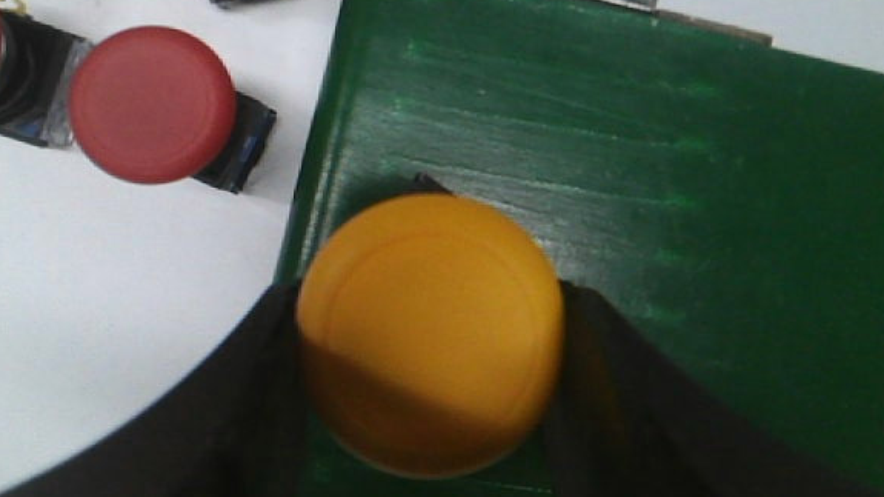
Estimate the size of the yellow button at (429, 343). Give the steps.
Actual size ≈ 4.1 cm
Edges: (429, 194), (429, 476)
Size in the image = 476 − 194 = 282 px
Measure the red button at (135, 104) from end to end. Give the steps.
Actual size ≈ 3.8 cm
Edges: (69, 104), (234, 104)
Size in the image = 234 − 69 = 165 px
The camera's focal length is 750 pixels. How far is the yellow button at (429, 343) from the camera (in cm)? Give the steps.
Depth = focal length × actual size / size in the image = 750 × 4.1 / 282 = 10.9 cm
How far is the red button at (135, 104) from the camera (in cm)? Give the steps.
Depth = focal length × actual size / size in the image = 750 × 3.8 / 165 = 17.3 cm
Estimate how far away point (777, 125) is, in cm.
19.8
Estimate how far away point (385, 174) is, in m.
0.189
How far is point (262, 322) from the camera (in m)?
0.107
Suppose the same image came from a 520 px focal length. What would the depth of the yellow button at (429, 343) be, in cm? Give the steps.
Depth = focal length × actual size / size in the image = 520 × 4.1 / 282 = 7.6 cm
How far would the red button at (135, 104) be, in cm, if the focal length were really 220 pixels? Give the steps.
Depth = focal length × actual size / size in the image = 220 × 3.8 / 165 = 5.1 cm
